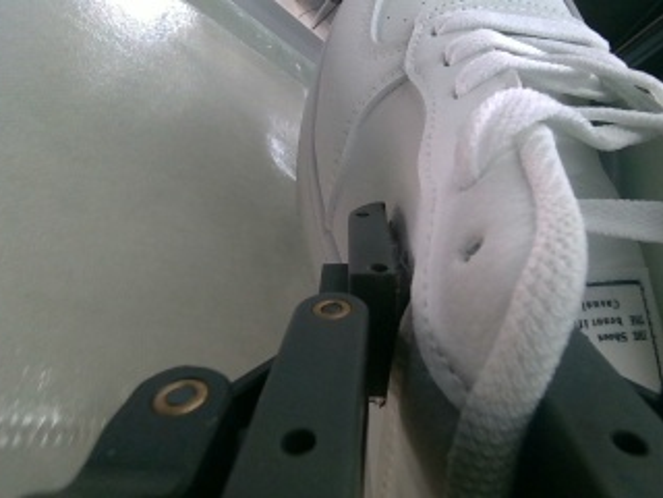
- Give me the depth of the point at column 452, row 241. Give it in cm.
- Around 7.9 centimeters.
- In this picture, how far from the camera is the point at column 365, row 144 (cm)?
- 12.8 centimeters, roughly.
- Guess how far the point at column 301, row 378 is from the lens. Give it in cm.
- The camera is 6.2 centimeters from the point at column 301, row 378.
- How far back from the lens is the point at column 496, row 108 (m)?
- Around 0.084 meters.
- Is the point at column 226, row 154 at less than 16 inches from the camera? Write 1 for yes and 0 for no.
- 1
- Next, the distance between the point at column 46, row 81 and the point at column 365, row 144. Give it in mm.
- 102 millimeters or so.
